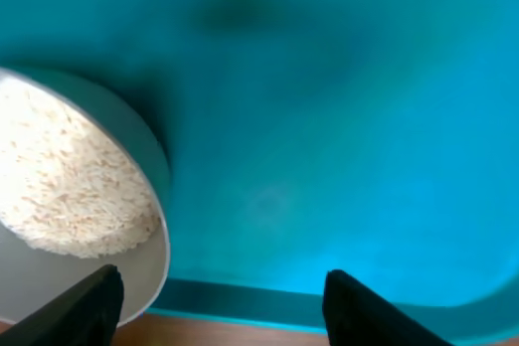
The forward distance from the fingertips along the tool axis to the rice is 6.3 centimetres.
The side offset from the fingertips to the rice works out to 7.6 centimetres to the left.
